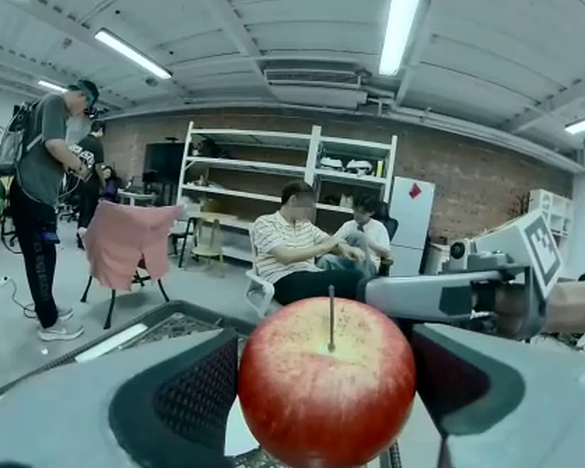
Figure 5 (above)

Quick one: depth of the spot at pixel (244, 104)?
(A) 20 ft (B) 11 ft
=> B
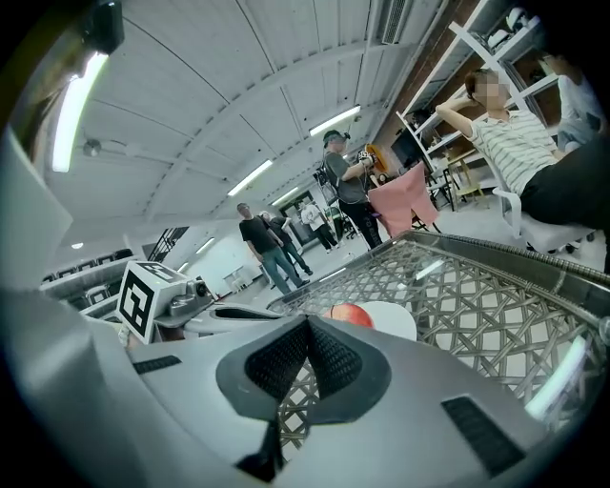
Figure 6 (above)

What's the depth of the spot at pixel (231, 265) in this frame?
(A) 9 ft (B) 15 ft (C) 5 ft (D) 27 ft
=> B
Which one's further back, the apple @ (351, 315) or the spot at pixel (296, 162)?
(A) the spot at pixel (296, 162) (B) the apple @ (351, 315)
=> A
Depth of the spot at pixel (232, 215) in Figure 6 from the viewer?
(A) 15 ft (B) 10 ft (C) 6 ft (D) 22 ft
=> A
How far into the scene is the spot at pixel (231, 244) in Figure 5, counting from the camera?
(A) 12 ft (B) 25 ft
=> A
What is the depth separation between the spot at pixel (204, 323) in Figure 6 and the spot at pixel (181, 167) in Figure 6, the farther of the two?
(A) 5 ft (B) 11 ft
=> A
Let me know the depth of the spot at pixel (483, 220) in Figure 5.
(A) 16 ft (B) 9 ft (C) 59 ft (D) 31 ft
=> B
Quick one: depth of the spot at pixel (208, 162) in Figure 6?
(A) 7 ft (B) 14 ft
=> A
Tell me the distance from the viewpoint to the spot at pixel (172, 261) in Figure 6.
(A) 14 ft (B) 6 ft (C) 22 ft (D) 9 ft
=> A
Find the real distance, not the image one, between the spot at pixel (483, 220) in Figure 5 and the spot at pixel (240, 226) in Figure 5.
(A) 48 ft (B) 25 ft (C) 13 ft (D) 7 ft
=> C
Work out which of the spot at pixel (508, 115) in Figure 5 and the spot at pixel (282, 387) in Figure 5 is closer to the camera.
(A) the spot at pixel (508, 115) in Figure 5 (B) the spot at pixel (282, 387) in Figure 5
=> B
